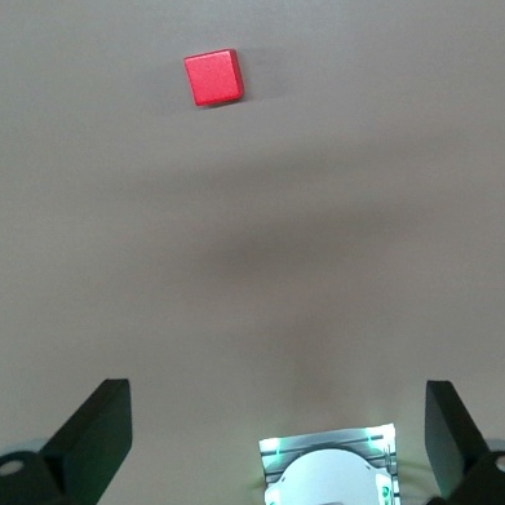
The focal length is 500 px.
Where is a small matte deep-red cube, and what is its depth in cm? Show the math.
Pixel: (213, 71)
Edges: (209, 52), (219, 103)
Size in pixels = sqrt((219 - 209)**2 + (103 - 52)**2) = 52 px
Actual size ~ 5.1 cm
Depth = focal length * actual size / size in pixels = 500 * 5.1 / 52 = 49.0 cm
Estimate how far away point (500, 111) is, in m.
0.586
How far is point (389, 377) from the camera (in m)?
0.694
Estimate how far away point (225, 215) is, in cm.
60.6
